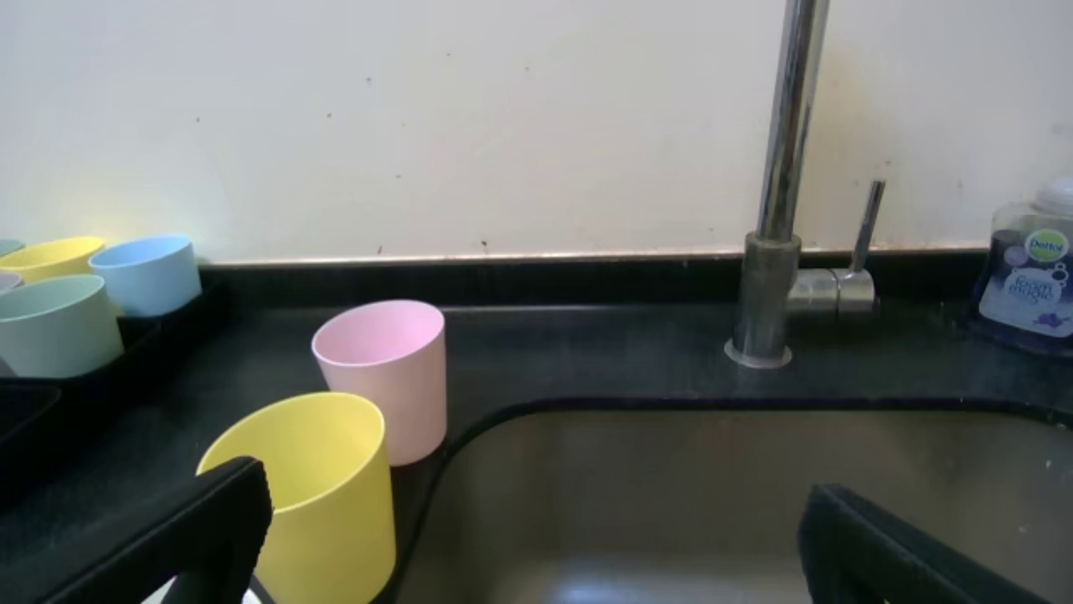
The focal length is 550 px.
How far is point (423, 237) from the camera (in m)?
0.504
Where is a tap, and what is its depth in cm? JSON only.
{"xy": [780, 287], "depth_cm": 38.0}
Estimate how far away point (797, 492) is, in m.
0.346
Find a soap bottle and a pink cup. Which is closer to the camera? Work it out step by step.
Soap bottle: pixel (1023, 304), depth ~ 40.0 cm
Pink cup: pixel (378, 344), depth ~ 34.9 cm
Compare the depths: 34.9 < 40.0
Closer to the camera: pink cup
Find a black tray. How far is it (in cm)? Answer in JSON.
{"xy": [57, 411], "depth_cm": 34.7}
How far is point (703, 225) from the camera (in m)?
0.481
